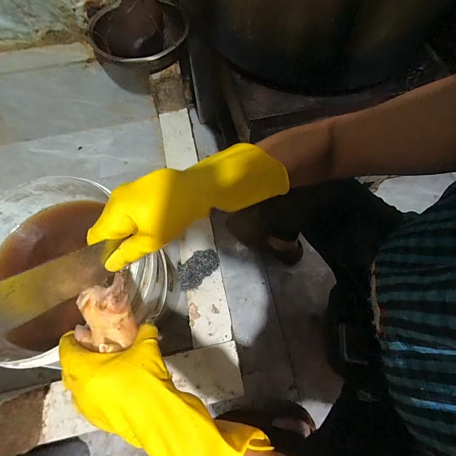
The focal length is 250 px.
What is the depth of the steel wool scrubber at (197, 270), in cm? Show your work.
Edges: (179, 281), (217, 255)
Actual size: about 10.7 cm
Size in pixels = sqrt((217 - 179)^2 + (281 - 255)^2) = 46 px
Distance = focal length * actual size / size in pixels = 250 * 10.7 / 46 = 58.2 cm
